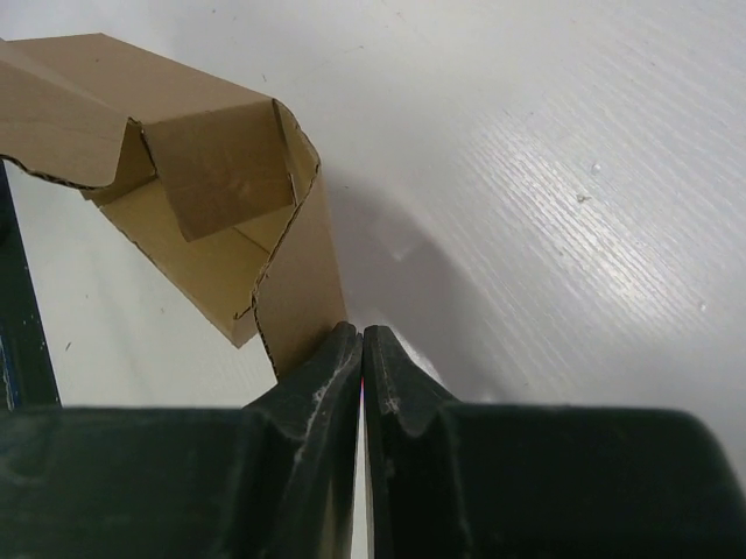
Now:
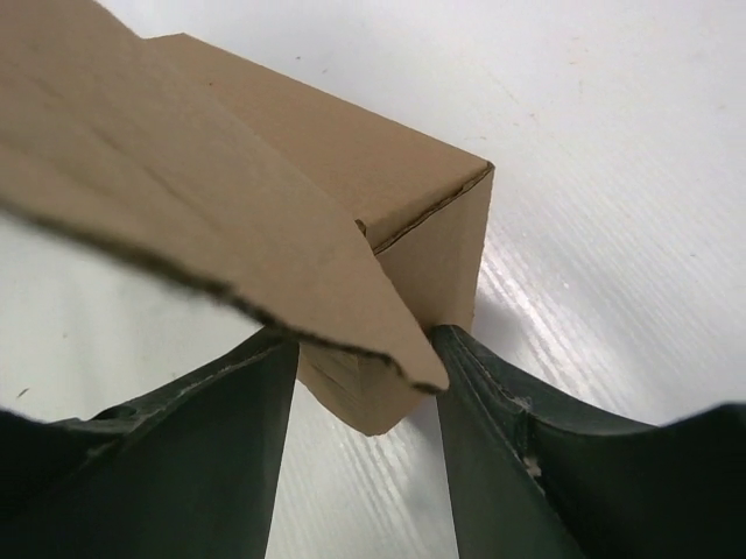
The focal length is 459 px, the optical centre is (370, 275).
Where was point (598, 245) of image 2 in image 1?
[458, 123]
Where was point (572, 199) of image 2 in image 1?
[436, 85]
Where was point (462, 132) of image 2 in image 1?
[345, 45]
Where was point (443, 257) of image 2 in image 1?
[247, 160]
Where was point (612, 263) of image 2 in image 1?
[469, 137]
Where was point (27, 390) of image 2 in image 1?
[70, 344]
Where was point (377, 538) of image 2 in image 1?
hidden
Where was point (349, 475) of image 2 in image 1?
hidden
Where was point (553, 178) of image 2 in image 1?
[419, 70]
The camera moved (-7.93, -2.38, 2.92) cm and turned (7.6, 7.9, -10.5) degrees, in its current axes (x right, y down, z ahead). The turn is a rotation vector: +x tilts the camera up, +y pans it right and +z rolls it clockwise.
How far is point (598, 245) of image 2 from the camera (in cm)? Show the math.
Same point in image 1: (458, 123)
Lens distortion: small
With the camera's turn undone = (458, 123) rotated by (-7.6, -7.9, 10.5) degrees = (412, 202)
Disparity in x = 412 - 598 = -186 px
Pixels from centre = 412 - 370 = 42 px
Depth = (focal length * move right - pixels from centre * move ahead) / disparity = (459 * (-7.93) - 42 * 2.92) / (-186) = (-3639.87 - 122.64) / (-186) = -3762.51 / (-186) = 20.2 cm
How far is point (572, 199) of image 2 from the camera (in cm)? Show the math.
Same point in image 1: (436, 85)
Lens distortion: small
With the camera's turn undone = (436, 85) rotated by (-7.6, -7.9, 10.5) degrees = (397, 163)
Disparity in x = 397 - 572 = -175 px
Pixels from centre = 397 - 370 = 27 px
Depth = (focal length * move right - pixels from centre * move ahead) / disparity = (459 * (-7.93) - 27 * 2.92) / (-175) = (-3639.87 - 78.84) / (-175) = -3718.71 / (-175) = 21.2 cm
